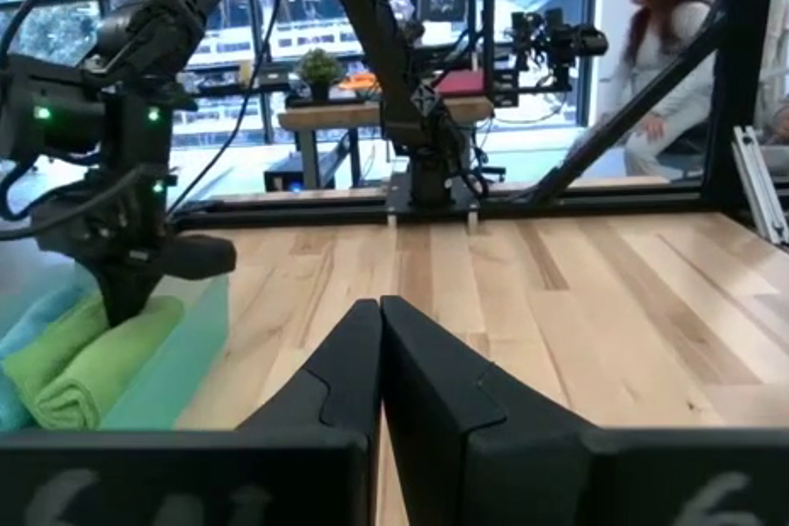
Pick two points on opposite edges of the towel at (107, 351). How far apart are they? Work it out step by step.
Real size ≈ 14.2 cm
Edges: (29, 409), (176, 300)
Size in pixels = √((176 − 29)² + (409 − 300)²) = 183 px
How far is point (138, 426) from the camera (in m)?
0.338
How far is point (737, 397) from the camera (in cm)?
36.7
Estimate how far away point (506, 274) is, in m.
0.581
